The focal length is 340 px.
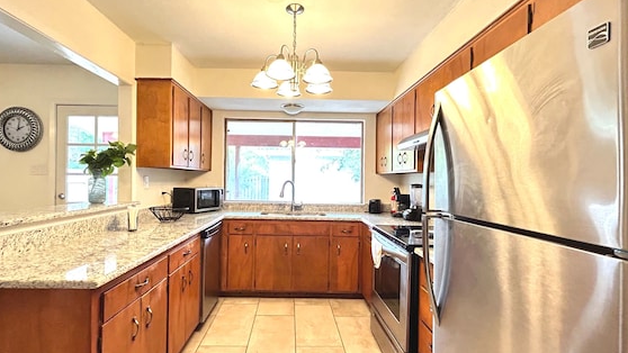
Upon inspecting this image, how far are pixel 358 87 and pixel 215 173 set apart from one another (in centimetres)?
207

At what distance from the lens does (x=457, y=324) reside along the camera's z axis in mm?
1134

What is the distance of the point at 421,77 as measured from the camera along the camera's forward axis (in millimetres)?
2849

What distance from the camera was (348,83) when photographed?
12.0 feet

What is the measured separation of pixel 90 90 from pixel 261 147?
203 cm

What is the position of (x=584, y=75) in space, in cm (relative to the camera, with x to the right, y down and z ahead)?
(53, -20, 70)

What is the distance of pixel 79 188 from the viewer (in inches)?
141

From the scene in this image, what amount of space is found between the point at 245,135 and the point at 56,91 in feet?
6.98

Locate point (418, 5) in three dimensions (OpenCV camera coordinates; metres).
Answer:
(0.69, -1.15, 2.31)

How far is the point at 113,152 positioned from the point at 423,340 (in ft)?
7.79

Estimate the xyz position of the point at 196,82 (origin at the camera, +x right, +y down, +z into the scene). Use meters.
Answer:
(-1.26, -1.00, 3.52)

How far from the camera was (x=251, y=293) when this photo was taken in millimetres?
3569

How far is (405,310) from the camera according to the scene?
197cm

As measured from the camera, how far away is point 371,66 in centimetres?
353

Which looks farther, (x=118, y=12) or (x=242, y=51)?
(x=242, y=51)

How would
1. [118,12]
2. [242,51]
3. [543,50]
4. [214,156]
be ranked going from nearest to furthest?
[543,50]
[118,12]
[242,51]
[214,156]

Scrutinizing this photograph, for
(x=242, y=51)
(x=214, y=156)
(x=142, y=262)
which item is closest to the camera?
(x=142, y=262)

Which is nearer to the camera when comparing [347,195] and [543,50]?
[543,50]

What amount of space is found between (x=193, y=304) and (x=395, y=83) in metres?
2.89

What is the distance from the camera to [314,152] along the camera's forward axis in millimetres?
4425

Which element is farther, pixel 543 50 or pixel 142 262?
pixel 142 262

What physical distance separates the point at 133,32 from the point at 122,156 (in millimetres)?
1086

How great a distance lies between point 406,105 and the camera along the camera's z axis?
10.5ft
